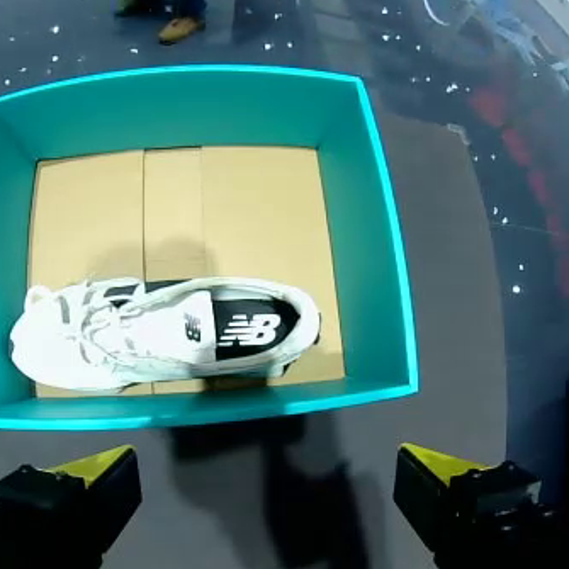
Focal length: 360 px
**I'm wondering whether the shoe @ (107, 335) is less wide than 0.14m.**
Yes

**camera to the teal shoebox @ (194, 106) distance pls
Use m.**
0.310m

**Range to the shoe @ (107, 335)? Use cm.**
27.1cm

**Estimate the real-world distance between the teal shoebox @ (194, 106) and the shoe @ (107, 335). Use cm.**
23.8cm

